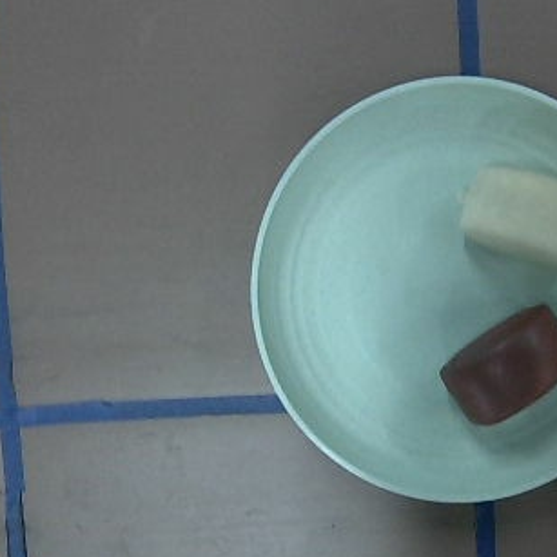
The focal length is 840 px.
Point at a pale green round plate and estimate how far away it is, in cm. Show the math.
Position in the image: (372, 289)
Edges: (459, 78), (459, 501)
Apparent size = 501 - 78 = 423 px
Real size ≈ 20.1 cm
Distance = focal length × real size / apparent size = 840 × 20.1 / 423 = 39.9 cm
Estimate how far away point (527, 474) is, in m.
0.414
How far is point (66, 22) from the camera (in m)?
0.412
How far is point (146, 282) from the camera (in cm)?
42.3
